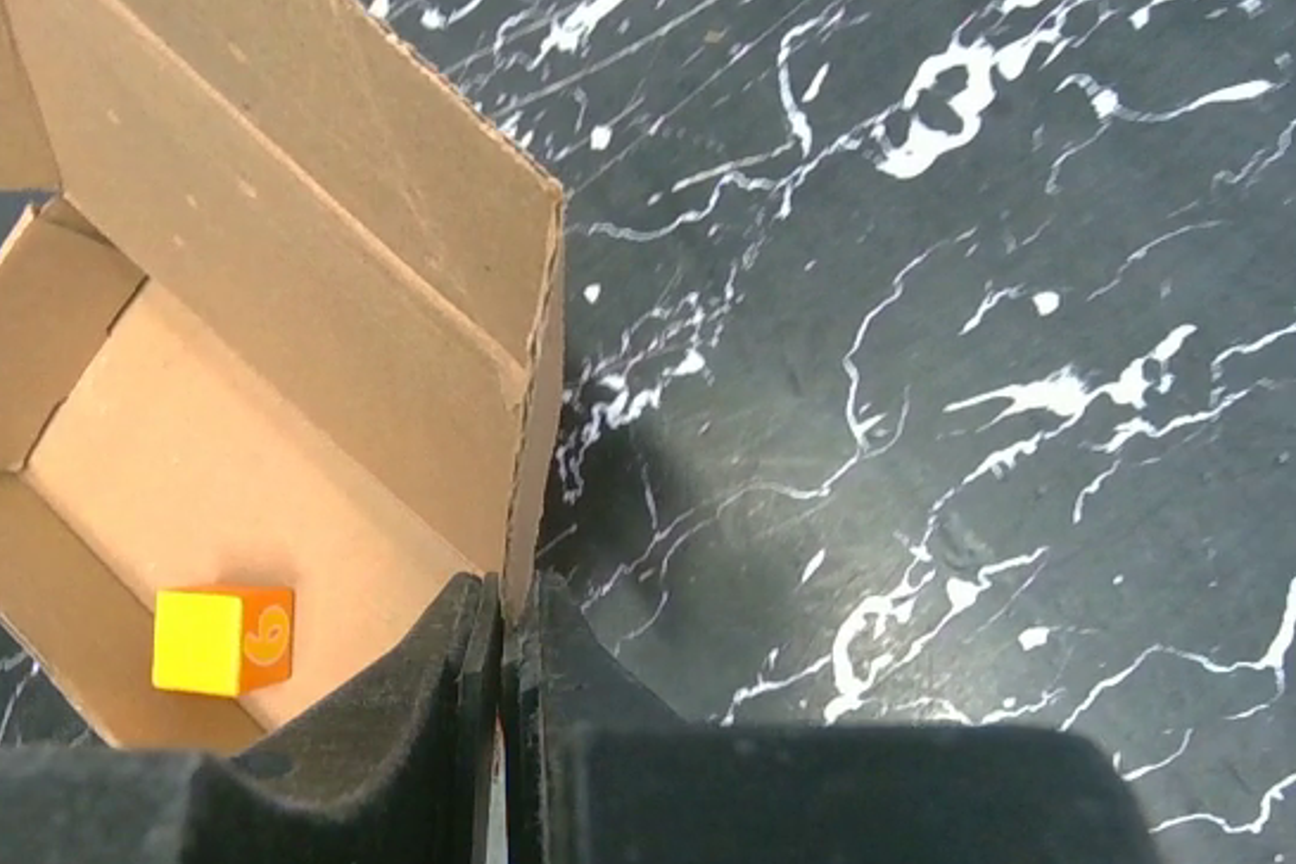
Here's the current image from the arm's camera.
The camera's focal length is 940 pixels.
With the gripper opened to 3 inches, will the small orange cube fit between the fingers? yes
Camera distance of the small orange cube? 10.3 inches
